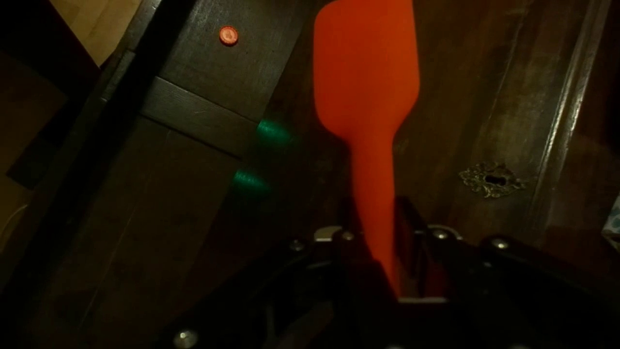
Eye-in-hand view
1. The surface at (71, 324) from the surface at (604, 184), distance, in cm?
68.1 centimeters.
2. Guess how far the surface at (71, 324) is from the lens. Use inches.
20.2 inches.
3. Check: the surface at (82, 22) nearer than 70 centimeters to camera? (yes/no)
No.
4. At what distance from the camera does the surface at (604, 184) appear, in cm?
34.0 centimeters.
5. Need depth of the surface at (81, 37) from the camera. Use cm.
120.6 centimeters.
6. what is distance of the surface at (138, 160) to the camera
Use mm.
553 millimeters.
